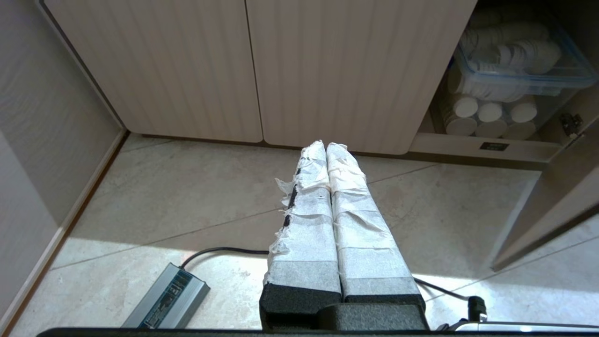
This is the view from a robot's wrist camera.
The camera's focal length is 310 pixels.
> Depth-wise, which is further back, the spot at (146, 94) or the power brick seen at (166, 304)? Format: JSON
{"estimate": "spot at (146, 94)"}
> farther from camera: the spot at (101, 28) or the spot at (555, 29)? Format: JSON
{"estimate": "spot at (555, 29)"}
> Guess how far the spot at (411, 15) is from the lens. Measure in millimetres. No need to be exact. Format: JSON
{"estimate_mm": 575}
